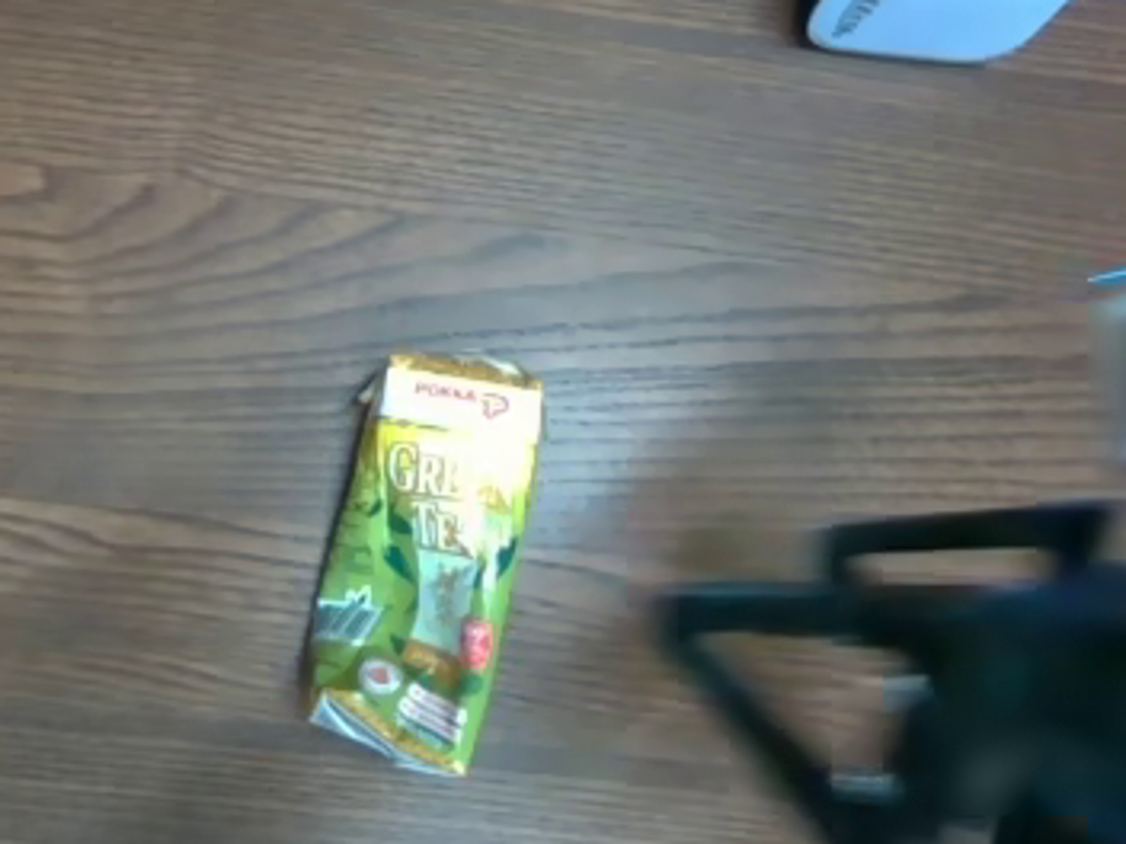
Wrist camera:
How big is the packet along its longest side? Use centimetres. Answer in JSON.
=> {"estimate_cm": 13.2}
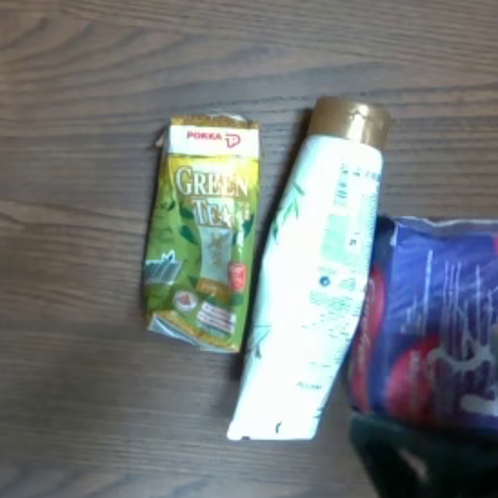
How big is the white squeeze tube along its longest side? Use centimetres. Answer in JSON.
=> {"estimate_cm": 20.5}
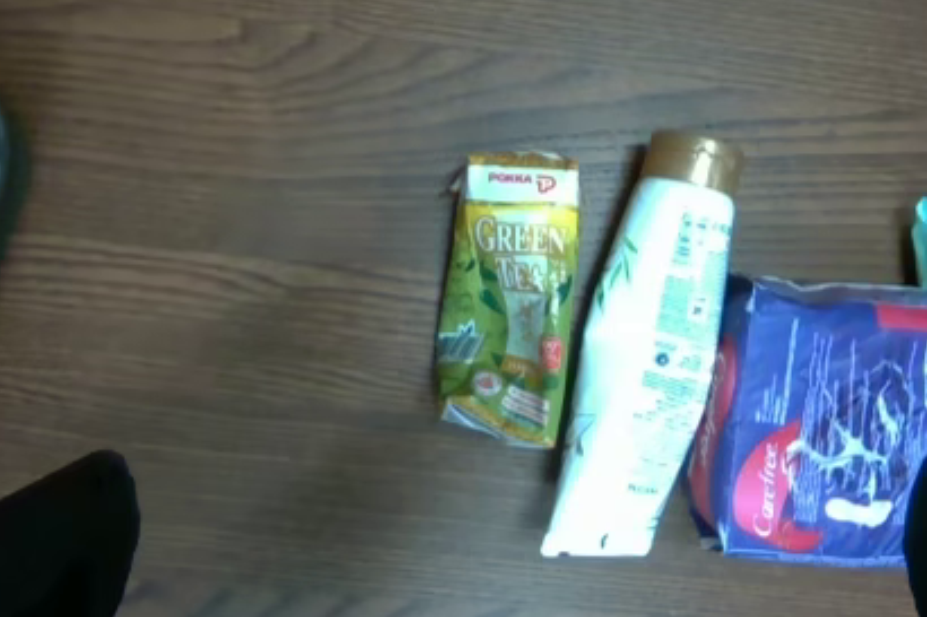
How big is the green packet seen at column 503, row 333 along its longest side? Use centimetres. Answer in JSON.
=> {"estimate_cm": 12.8}
